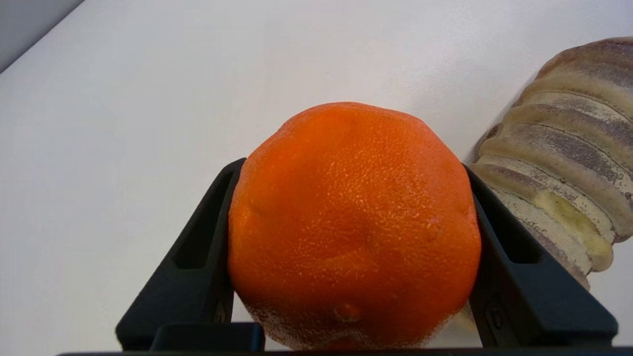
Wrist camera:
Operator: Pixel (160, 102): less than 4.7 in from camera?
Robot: no
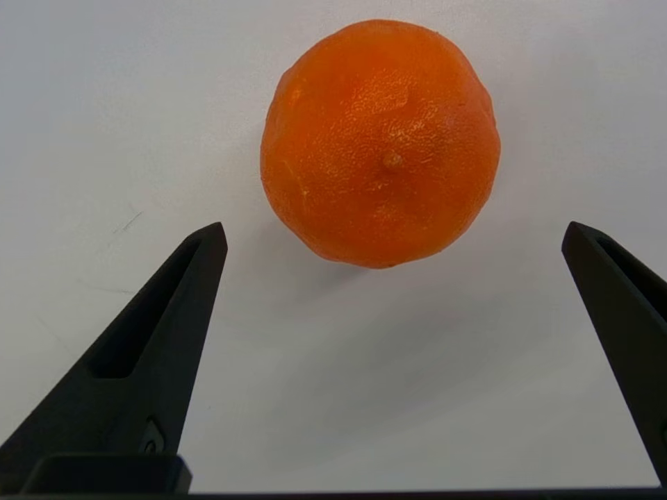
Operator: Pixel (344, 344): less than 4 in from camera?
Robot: no
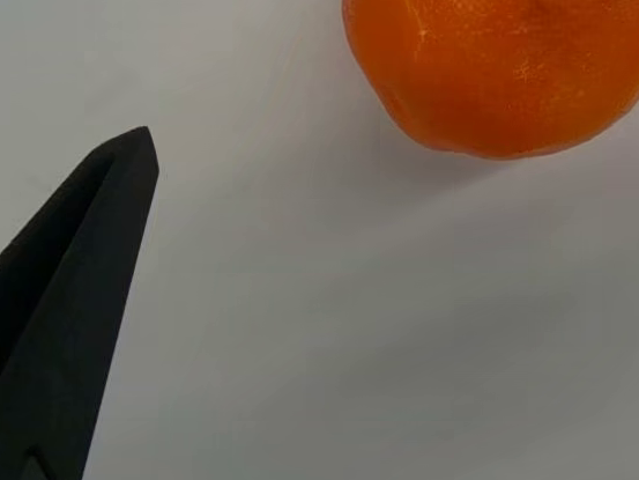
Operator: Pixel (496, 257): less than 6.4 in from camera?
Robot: no
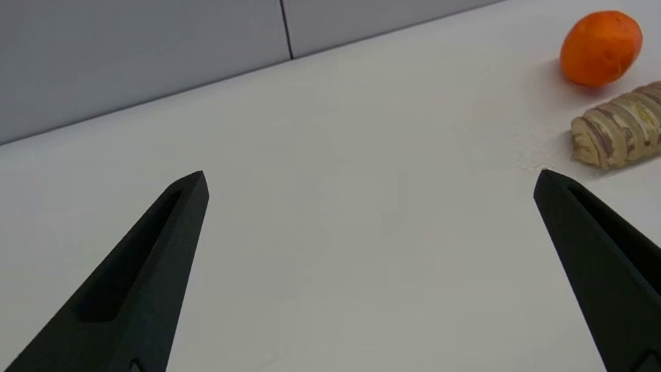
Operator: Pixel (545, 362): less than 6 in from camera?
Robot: no
